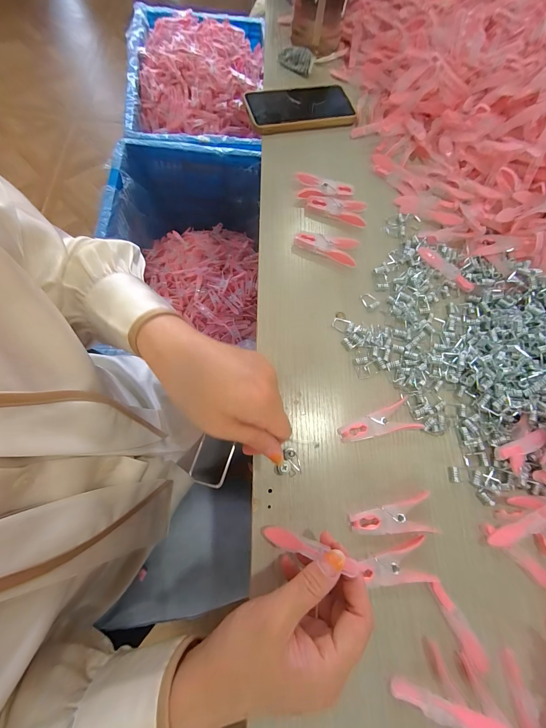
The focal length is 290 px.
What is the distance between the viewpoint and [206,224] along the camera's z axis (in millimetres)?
1022

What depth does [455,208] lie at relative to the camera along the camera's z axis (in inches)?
14.81

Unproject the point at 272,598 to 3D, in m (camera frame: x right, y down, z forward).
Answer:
(0.000, 0.152, 0.185)

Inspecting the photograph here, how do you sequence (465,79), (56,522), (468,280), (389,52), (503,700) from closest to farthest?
1. (56,522)
2. (503,700)
3. (468,280)
4. (465,79)
5. (389,52)

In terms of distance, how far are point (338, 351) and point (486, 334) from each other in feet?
0.559

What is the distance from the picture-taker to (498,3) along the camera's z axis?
0.411m

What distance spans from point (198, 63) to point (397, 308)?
1.077 m

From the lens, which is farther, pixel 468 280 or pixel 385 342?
pixel 468 280

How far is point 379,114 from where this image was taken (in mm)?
436

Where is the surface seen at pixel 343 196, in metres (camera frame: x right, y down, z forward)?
(0.090, -0.215, 0.368)

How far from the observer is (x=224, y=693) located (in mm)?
169

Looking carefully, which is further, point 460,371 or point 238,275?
point 238,275

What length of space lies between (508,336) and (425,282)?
0.106 meters

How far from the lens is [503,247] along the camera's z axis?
13.90 inches

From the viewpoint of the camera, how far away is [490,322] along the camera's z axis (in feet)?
1.087

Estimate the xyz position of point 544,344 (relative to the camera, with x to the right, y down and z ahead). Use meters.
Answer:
(0.286, -0.021, 0.301)

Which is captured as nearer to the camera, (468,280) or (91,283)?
(91,283)

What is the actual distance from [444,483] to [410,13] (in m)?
0.677

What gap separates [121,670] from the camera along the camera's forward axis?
0.207 m

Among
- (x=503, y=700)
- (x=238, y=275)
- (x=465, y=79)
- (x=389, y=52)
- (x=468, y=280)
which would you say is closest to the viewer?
(x=503, y=700)

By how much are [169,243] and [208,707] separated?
103.3cm

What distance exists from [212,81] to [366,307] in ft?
3.345

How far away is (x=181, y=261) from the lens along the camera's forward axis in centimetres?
88.0
